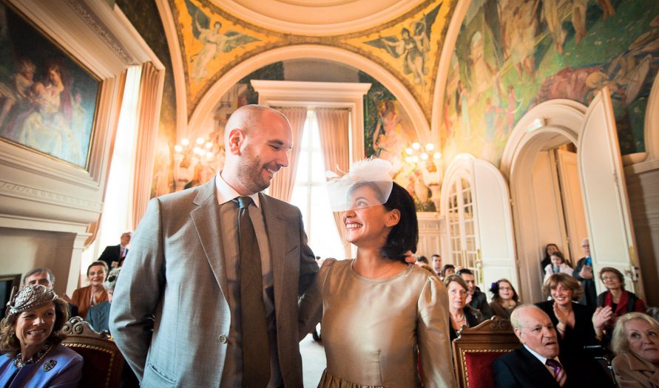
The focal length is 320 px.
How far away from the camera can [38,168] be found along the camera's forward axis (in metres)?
3.65

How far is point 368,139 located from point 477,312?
7.20 metres

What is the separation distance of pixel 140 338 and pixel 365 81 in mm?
10180

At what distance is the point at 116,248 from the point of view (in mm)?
4982

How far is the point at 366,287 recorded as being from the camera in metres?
1.53

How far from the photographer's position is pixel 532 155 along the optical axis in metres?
6.34

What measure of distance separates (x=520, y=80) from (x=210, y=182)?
6698 mm

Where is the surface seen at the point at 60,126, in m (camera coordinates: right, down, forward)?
(-3.46, -0.88, 4.04)

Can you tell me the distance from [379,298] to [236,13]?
940cm

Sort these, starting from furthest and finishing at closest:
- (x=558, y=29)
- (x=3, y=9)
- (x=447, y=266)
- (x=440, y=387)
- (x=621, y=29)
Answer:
(x=447, y=266)
(x=558, y=29)
(x=621, y=29)
(x=3, y=9)
(x=440, y=387)

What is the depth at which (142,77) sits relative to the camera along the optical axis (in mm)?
6525

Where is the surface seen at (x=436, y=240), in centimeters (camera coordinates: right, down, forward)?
(304, 132, 945)

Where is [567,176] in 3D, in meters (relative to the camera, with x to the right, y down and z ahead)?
(4.96, -0.38, 6.92)

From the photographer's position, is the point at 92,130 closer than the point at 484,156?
Yes

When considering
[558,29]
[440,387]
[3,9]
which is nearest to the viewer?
[440,387]

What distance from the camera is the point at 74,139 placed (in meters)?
4.27

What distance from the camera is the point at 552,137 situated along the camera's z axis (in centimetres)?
577

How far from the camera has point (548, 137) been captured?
228 inches

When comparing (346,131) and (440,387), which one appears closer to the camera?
(440,387)

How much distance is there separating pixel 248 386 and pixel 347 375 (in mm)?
445

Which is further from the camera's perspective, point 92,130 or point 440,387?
point 92,130

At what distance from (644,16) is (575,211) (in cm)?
419

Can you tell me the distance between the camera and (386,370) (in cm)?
137
